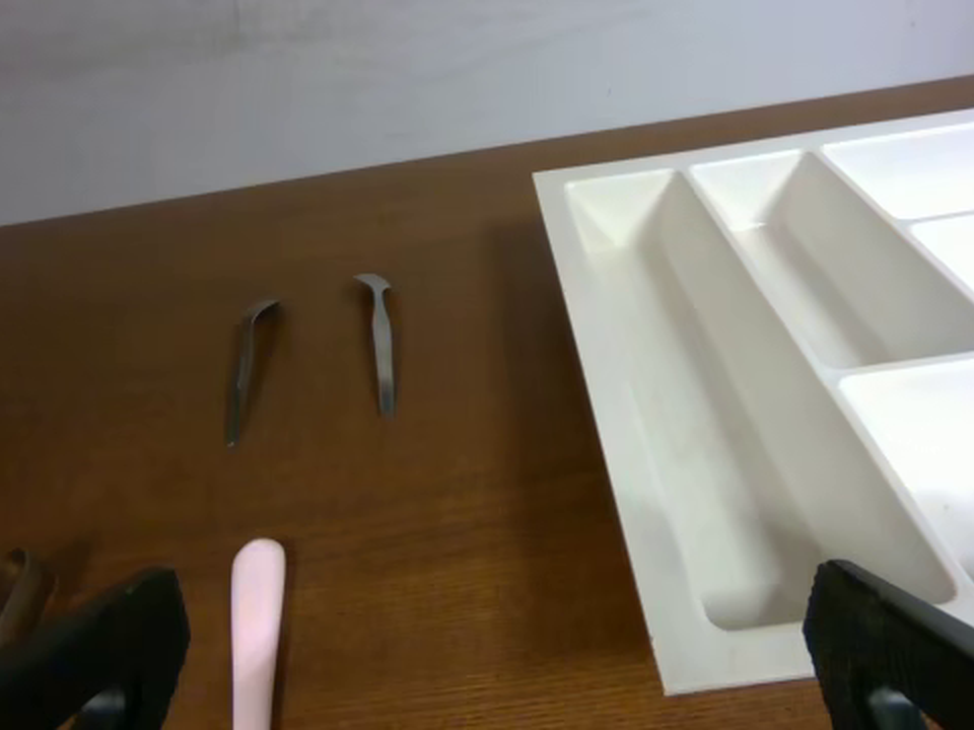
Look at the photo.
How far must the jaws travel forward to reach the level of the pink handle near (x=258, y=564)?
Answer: 13.8 centimeters ahead.
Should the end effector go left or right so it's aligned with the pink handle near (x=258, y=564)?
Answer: Should be left.
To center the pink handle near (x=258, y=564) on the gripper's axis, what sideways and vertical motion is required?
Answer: Go 10.1 centimeters left and 12.2 centimeters down.
